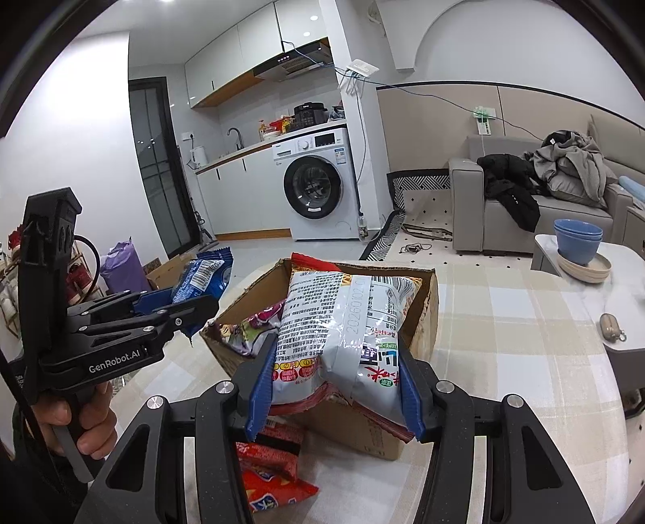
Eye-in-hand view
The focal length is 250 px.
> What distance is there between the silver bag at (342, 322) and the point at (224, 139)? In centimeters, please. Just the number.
372
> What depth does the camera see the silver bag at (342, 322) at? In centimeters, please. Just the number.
11
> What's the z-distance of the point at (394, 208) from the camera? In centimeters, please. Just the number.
248
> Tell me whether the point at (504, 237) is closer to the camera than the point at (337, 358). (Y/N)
N.
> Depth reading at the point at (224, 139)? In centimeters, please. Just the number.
283
